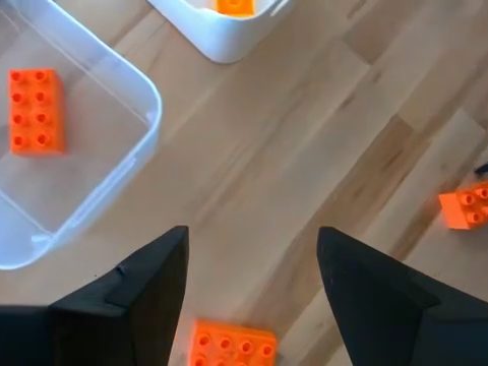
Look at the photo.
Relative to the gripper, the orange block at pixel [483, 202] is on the right.
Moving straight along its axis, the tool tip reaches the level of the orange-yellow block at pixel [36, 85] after 6.1 inches.
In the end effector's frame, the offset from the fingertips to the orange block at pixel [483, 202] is 8.0 inches right, 2.0 inches down and 6.2 inches forward.
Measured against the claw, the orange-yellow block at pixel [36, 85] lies left.
